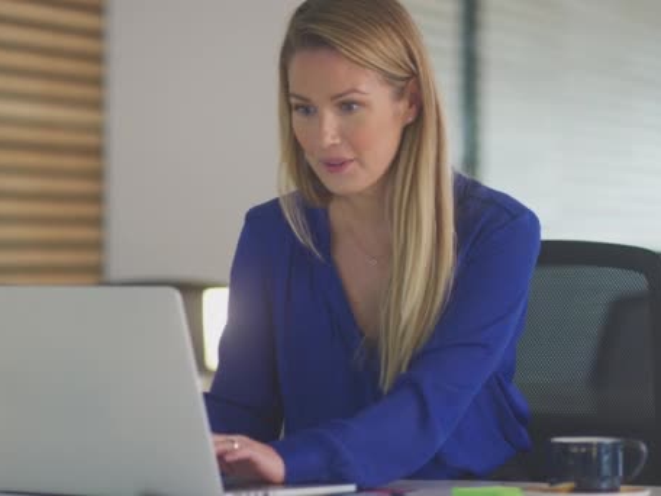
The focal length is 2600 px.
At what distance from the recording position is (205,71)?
8.22 m

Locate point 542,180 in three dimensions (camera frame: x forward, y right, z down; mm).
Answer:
(9699, 792, -252)

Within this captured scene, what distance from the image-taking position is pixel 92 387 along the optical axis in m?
2.64

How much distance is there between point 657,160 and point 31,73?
128 inches

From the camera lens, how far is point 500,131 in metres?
9.60

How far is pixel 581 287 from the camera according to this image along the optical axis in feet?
12.3

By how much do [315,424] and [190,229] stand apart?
14.9 feet

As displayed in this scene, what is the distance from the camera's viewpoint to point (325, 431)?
297 cm

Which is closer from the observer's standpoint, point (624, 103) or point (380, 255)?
point (380, 255)

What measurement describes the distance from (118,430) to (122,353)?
0.11 m

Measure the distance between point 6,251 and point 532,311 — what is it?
167 inches

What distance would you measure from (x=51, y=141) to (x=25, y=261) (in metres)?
0.39

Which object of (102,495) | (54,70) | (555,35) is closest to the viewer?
(102,495)

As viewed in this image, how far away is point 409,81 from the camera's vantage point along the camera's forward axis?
3602 mm

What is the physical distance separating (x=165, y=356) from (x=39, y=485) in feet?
1.29

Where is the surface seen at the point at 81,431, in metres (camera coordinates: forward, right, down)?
(2.69, -0.26, 0.19)

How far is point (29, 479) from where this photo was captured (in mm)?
2839

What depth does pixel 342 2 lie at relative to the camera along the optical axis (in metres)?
3.59

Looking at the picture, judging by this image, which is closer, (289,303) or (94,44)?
(289,303)

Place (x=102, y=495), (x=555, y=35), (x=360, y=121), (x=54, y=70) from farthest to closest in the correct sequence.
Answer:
(x=555, y=35), (x=54, y=70), (x=360, y=121), (x=102, y=495)

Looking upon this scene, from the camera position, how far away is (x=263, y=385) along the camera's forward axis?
12.4ft

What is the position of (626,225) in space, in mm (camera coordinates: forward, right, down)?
(10022, 1143, -87)
